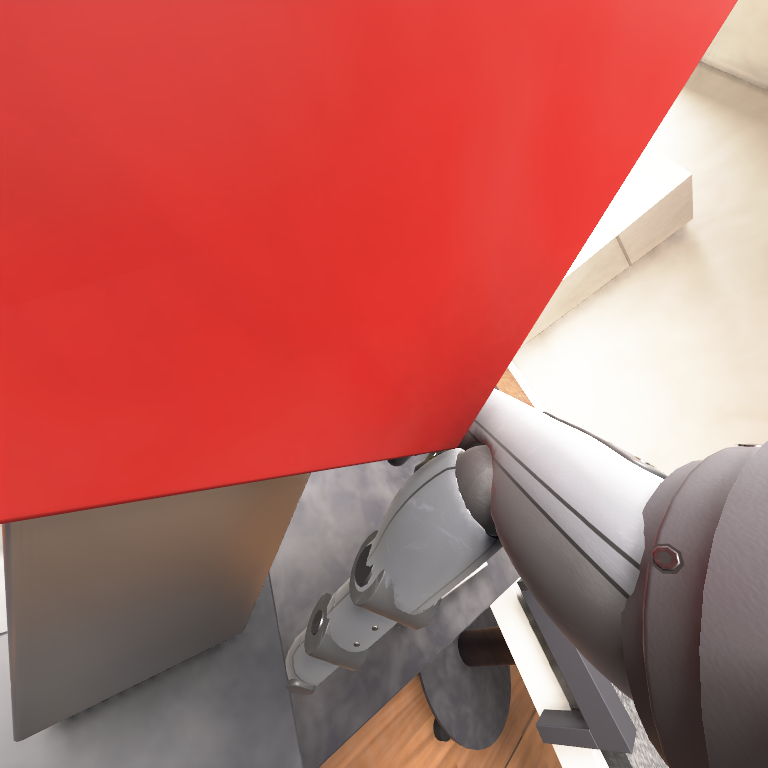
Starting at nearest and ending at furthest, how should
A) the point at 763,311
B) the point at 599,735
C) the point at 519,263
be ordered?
the point at 519,263, the point at 599,735, the point at 763,311

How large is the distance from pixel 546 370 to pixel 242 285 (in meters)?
3.774

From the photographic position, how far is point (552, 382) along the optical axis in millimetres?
3292

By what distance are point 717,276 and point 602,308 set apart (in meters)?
0.777

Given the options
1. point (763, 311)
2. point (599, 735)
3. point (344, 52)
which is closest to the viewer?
point (344, 52)

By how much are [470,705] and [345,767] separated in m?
0.442

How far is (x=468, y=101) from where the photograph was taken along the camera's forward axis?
0.119 feet

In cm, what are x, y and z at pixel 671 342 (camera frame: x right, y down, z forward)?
(249.6, -36.0, 263.0)

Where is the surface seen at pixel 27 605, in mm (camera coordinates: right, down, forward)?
(-97, 60, 82)

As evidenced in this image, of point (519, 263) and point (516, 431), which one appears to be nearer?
point (519, 263)

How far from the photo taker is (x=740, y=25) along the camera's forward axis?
2127 mm

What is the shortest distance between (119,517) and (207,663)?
0.147m

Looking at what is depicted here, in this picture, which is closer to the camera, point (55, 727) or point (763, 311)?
point (55, 727)

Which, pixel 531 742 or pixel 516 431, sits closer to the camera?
pixel 516 431

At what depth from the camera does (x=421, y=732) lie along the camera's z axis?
3.092 ft

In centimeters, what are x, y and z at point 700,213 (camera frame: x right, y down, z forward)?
(266.1, -143.3, 254.7)

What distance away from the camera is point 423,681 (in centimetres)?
96.3

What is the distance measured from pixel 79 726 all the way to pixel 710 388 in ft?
11.862

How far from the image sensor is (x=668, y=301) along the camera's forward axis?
2.659m

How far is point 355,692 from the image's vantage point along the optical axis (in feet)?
0.878

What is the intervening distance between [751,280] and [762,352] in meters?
0.562

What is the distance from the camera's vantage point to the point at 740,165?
2.400m

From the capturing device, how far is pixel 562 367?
3.230 metres
